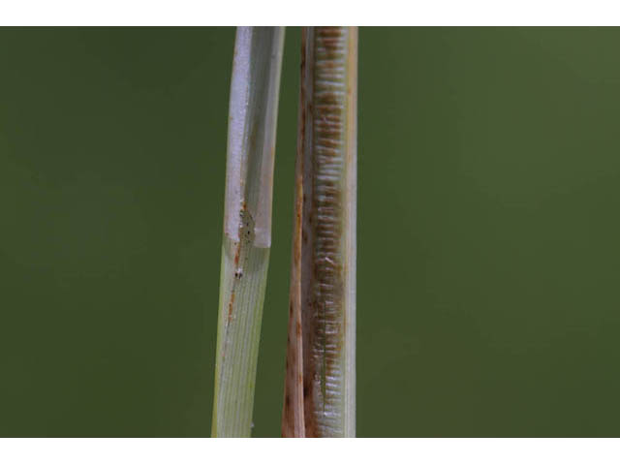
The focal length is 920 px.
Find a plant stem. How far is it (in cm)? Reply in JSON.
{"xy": [246, 222], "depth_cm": 7.2}
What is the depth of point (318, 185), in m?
0.072
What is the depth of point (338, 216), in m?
0.072
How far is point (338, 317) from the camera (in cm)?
7.3
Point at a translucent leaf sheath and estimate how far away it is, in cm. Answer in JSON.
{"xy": [325, 242], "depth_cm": 7.2}
